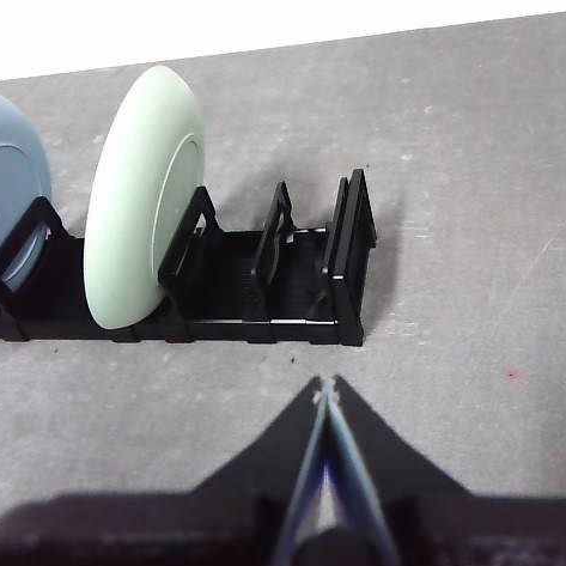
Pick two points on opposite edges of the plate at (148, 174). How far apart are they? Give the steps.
Actual size ≈ 18.1 cm
Edge pixels: (99, 324), (181, 78)
Size in the image = √((181 − 99)² + (324 − 78)²) = 259 px
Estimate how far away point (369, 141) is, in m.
0.584
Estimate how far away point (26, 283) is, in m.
0.495
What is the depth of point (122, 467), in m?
0.386
